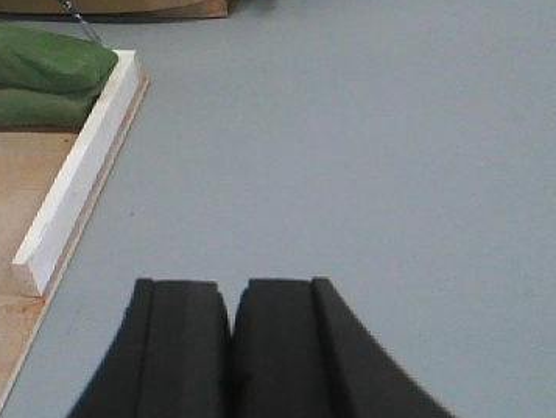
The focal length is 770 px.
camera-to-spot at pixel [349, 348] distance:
0.12 m
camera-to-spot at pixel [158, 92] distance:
1.75 m
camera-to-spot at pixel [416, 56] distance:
1.78 m
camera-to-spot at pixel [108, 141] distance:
1.55 m
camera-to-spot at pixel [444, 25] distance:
1.87 m
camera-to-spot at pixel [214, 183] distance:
1.50 m
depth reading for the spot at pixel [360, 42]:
1.84 m
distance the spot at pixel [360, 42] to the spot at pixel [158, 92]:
0.50 m
